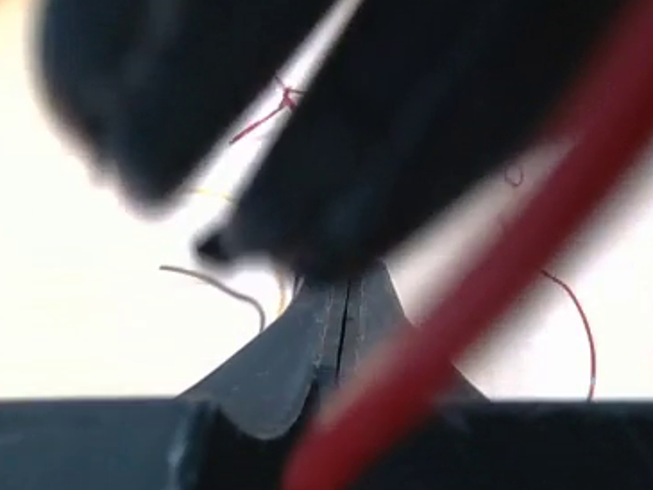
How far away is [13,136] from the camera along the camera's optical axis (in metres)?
0.374

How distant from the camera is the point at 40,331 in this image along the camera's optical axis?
0.353 m

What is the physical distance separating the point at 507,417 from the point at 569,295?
1.074 feet

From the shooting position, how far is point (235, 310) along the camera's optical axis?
13.75 inches

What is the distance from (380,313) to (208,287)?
25.4 centimetres

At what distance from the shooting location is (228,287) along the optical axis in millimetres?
352

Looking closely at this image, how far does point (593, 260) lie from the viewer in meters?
0.343

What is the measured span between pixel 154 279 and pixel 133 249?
0.019 m

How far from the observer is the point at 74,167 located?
0.369m

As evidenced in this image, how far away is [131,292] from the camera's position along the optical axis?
354 millimetres

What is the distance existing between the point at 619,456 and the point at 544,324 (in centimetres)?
32.2

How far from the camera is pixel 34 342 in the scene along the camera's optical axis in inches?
13.88

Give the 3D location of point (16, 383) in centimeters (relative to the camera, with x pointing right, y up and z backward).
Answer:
(-14.6, -6.5, -34.9)

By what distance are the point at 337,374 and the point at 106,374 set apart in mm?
284

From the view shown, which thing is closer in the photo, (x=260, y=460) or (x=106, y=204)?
(x=260, y=460)

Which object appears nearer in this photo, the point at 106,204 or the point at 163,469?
the point at 163,469

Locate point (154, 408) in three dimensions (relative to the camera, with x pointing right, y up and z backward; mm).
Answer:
(-8, -8, -36)

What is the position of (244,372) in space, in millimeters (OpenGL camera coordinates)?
(-10, -15, -88)

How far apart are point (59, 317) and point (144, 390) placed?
0.183 feet

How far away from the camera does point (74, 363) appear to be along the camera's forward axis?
349 mm
